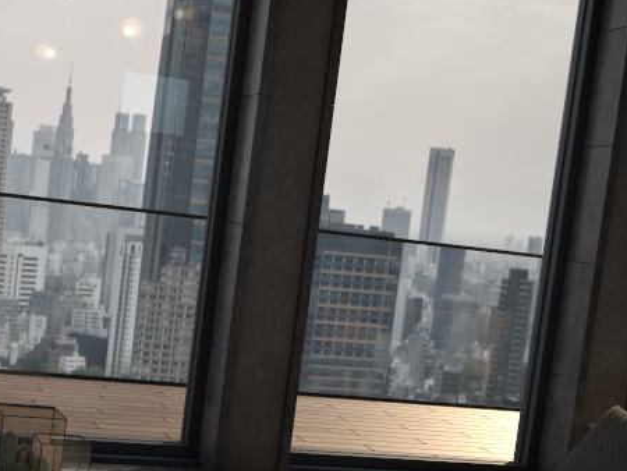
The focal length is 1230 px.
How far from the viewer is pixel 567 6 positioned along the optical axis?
21.9ft

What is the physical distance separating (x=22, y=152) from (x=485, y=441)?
2.89 metres

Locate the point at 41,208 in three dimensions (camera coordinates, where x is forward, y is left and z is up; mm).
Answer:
(5659, 1268, 130)

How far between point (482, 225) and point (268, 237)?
132 centimetres

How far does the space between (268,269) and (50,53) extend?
1426mm

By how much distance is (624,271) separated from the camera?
659 cm

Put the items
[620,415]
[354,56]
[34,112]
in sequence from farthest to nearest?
[354,56] > [34,112] > [620,415]

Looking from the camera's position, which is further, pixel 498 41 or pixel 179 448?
pixel 498 41

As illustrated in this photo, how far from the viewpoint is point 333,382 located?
6.29 meters

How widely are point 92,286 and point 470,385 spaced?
6.92 feet

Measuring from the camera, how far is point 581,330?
6.51 meters

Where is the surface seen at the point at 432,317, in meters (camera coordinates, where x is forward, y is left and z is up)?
(6.48, -0.61, -0.43)

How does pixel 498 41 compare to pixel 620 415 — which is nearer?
pixel 620 415

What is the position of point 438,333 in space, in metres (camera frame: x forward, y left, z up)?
(6.50, -0.64, -0.51)

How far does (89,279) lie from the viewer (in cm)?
577

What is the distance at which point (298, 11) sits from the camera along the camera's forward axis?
19.1ft

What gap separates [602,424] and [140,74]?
9.36 ft

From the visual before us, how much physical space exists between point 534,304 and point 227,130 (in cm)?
195

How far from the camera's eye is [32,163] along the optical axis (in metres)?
5.64

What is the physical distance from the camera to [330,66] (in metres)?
5.86

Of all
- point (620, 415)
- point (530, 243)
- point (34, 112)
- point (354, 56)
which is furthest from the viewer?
point (530, 243)

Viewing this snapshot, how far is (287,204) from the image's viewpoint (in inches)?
230

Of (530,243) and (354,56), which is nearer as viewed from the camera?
(354,56)
